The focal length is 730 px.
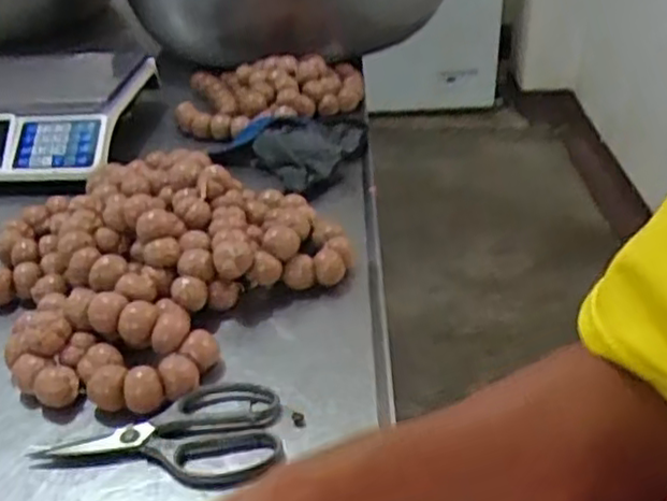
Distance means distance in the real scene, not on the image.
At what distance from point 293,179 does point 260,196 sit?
108 millimetres

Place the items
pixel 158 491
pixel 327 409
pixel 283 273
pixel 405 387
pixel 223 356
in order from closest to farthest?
1. pixel 158 491
2. pixel 327 409
3. pixel 223 356
4. pixel 283 273
5. pixel 405 387

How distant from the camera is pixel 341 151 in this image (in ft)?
3.24

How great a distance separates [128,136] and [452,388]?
3.092 feet

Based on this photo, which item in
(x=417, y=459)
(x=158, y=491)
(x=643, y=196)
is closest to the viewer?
(x=417, y=459)

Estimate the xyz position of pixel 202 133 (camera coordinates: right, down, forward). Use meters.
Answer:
(-0.191, -0.170, 1.058)

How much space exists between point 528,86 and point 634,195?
0.67 m

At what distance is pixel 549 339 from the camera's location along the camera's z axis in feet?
6.05

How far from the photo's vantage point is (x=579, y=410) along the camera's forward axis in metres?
0.36

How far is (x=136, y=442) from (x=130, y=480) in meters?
0.03

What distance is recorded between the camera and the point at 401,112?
2.76 metres

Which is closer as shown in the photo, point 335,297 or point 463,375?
point 335,297

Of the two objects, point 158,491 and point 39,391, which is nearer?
point 158,491

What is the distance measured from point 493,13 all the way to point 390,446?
2.58 meters

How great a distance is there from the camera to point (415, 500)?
34.1 cm

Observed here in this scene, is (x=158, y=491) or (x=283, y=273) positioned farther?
(x=283, y=273)

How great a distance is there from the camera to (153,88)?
112.1 cm

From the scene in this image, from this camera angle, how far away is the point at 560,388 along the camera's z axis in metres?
0.37

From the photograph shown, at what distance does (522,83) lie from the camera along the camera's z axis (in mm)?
2792

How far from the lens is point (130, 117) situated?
115.4cm

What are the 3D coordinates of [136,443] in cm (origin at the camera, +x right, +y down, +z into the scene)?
(-15.9, 15.6, 58.5)

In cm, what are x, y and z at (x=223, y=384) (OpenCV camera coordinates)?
(-9.8, 11.9, 64.6)

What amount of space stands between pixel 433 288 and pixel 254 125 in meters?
1.07
